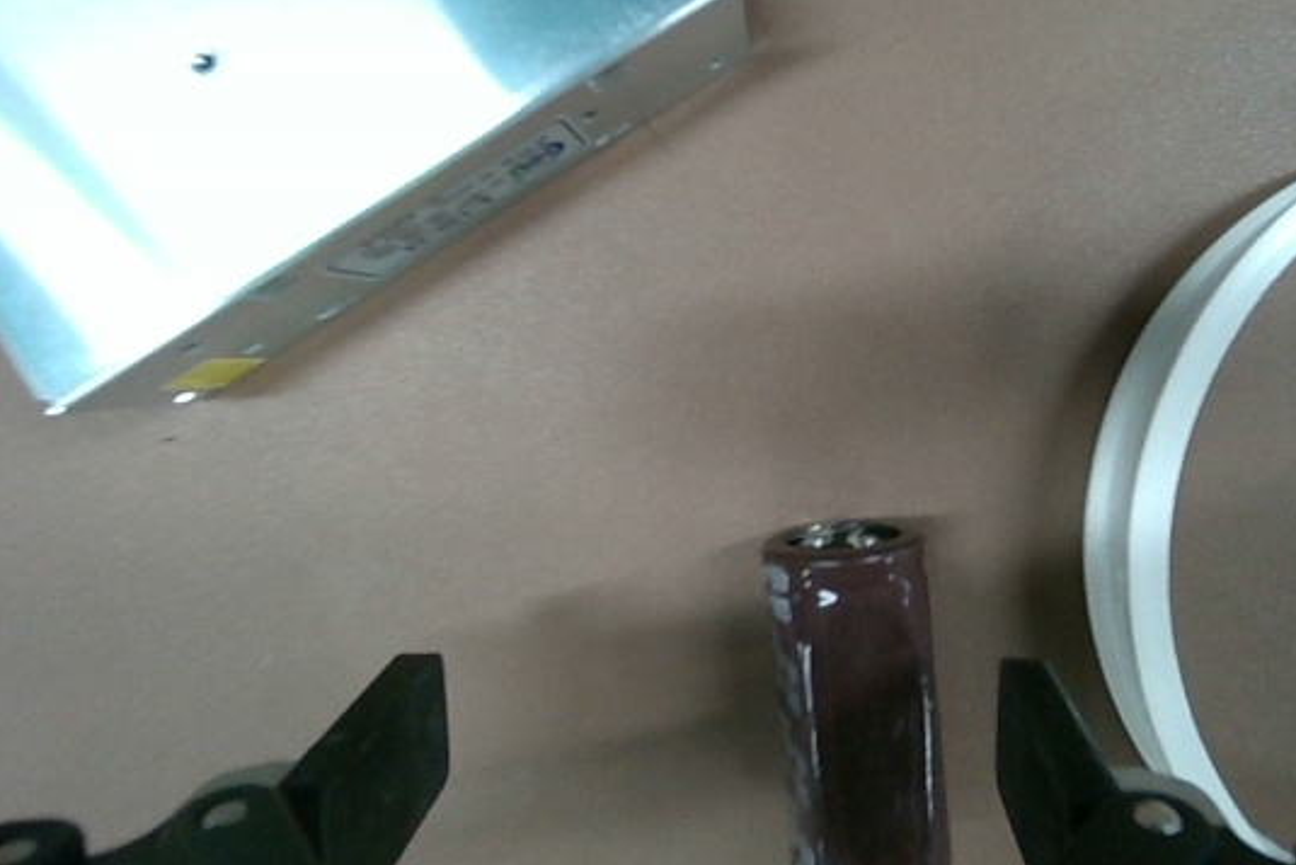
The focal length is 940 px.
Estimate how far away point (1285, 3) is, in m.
0.185
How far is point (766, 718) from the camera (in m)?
0.187
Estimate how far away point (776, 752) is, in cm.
18.7
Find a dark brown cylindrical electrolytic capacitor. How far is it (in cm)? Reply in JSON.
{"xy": [846, 580], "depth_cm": 16.2}
